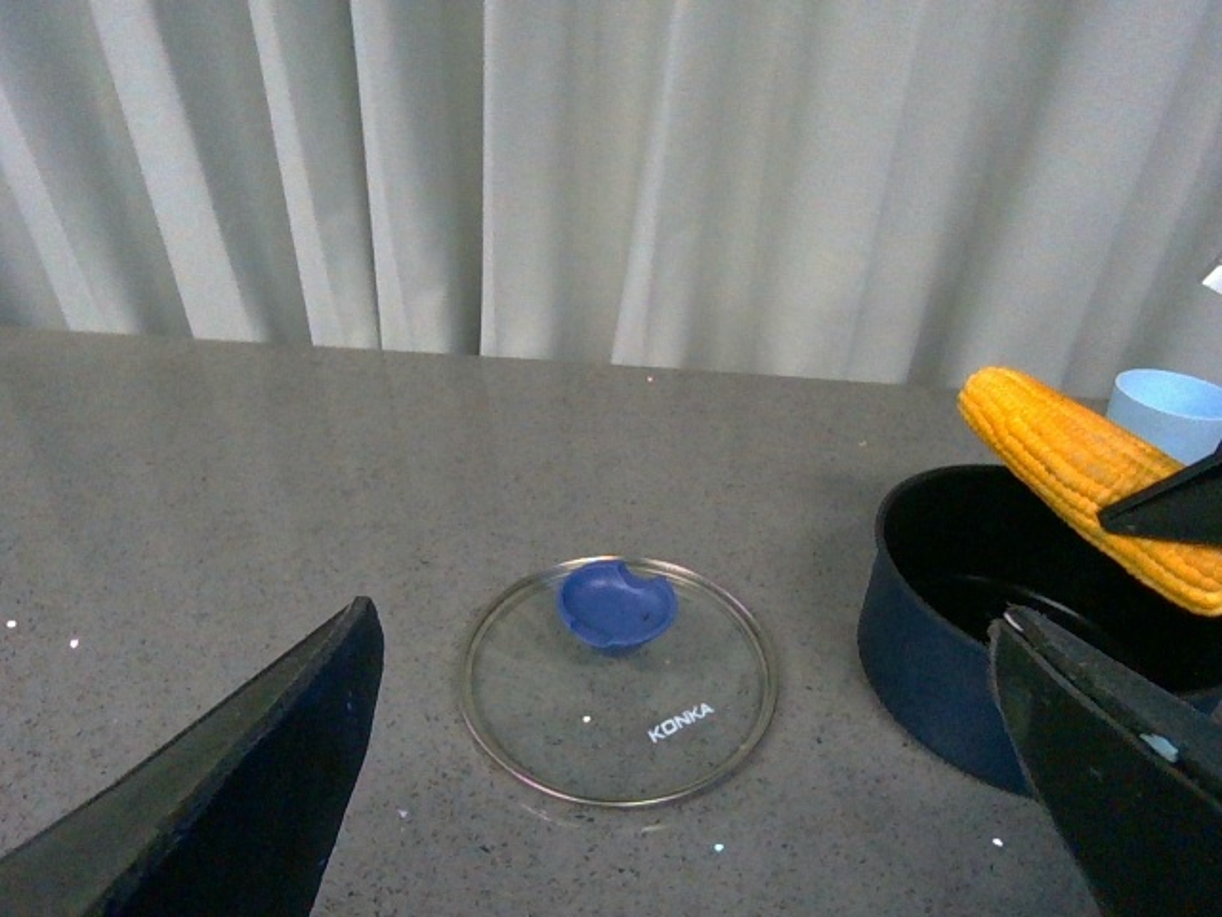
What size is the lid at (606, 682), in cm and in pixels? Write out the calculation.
Actual span ≈ 16.7 cm
Opposite edges: (463, 682), (778, 682)
Span in pixels = 778 − 463 = 315 px
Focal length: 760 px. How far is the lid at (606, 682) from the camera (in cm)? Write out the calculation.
Distance = focal length × actual span ÷ span in pixels = 760 × 16.7 ÷ 315 = 40.3 cm
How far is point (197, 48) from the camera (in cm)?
61.9
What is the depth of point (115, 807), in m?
0.064
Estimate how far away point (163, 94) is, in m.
0.623
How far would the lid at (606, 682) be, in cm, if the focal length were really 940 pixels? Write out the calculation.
Distance = focal length × actual span ÷ span in pixels = 940 × 16.7 ÷ 315 = 49.8 cm
